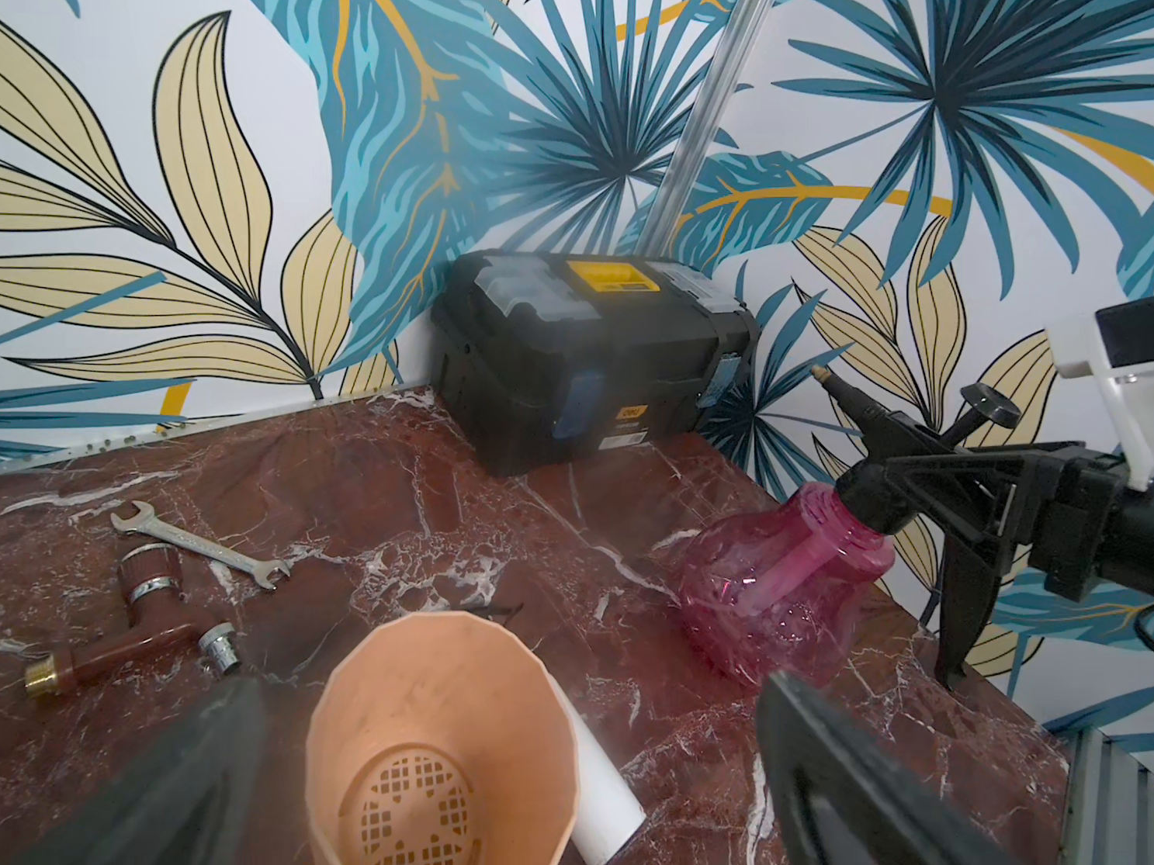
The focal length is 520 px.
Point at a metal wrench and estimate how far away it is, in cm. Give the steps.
Position in the image: (142, 524)
Edges: (132, 517), (273, 571)
Size in the image = √((273 - 132)² + (571 - 517)²) = 151 px
True size ≈ 12.3 cm
Depth = focal length · true size / size in the image = 520 · 12.3 / 151 = 42.4 cm
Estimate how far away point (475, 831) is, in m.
0.319
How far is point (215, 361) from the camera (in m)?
0.529
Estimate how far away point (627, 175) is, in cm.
76.1
